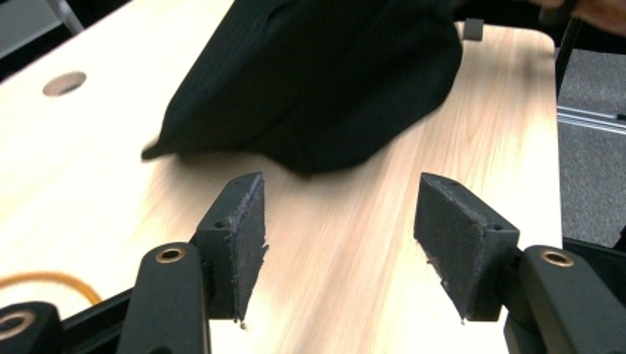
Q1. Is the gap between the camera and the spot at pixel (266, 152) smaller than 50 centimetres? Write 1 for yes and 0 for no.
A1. 1

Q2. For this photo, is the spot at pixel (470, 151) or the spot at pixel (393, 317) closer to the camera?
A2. the spot at pixel (393, 317)

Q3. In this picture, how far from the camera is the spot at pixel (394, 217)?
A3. roughly 23.5 centimetres

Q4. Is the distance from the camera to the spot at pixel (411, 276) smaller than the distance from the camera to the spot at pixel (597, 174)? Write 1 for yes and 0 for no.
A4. 1

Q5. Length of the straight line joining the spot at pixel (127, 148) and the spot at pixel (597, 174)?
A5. roughly 134.4 centimetres

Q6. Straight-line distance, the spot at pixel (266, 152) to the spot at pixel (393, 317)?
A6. roughly 16.3 centimetres

